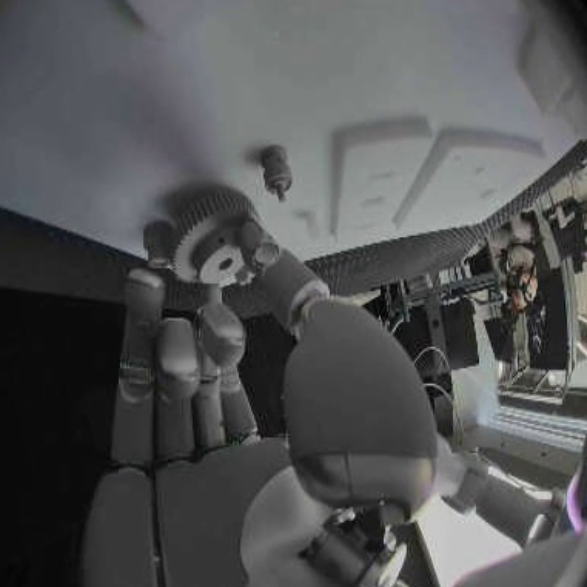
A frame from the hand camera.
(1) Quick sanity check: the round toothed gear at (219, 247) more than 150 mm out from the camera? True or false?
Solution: False
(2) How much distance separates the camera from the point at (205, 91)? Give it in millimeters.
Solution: 58 mm
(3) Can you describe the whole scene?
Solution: Seen from a wrist camera, a multi-fingered robotic hand grips a toothed wheel beside a pale surface. A small cylindrical part and some flat, pale shapes are on that surface. Off to the right is a cluttered background with frames, cables and equipment.
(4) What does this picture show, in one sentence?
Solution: A grey robotic hand holds a round toothed gear near a pale surface with a small peg-like part on it.
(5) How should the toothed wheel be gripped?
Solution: By its outer rim, between fingertips and thumb.
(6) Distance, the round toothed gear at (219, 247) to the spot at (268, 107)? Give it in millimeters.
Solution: 65 mm
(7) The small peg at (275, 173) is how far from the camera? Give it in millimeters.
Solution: 90 mm
